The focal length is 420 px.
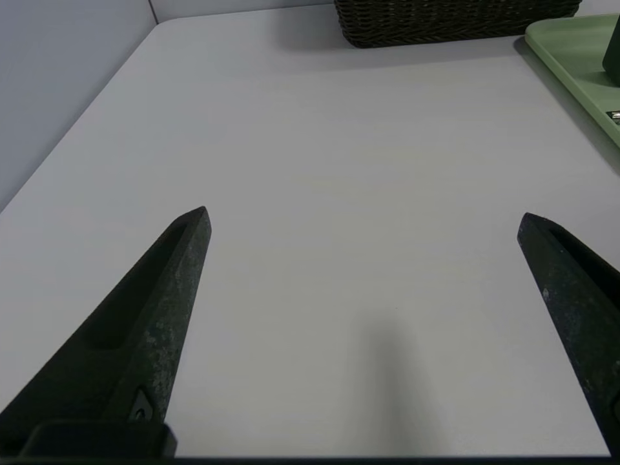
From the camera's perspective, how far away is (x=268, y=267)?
0.233 m

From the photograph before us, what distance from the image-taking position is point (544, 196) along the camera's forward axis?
0.805ft

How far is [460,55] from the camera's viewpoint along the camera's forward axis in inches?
15.67

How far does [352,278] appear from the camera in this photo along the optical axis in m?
0.220

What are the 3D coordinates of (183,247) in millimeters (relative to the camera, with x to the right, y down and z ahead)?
(-30, 3, 102)

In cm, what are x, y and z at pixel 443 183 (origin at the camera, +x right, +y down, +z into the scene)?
(8.6, -3.1, 26.5)

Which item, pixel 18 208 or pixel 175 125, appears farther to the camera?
pixel 175 125

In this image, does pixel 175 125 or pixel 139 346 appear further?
pixel 175 125

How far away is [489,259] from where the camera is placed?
0.216m

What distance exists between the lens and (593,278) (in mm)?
91

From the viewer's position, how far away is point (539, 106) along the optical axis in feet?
1.037

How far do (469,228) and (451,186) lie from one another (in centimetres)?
3.9

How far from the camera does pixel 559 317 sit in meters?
0.099

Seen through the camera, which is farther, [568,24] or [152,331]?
[568,24]

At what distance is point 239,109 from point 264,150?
0.241 feet

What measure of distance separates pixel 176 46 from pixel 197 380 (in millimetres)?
438

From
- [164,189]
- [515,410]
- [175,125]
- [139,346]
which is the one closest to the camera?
[139,346]

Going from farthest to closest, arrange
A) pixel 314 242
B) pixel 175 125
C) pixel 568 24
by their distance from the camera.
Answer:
pixel 568 24 > pixel 175 125 > pixel 314 242

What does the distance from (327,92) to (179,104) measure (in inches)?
5.41

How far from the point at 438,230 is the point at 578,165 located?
0.371ft

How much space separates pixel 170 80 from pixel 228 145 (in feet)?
0.517

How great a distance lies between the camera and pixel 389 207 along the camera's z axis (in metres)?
0.255

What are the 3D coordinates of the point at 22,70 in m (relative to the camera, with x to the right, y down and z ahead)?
(-0.225, -0.127, 0.337)
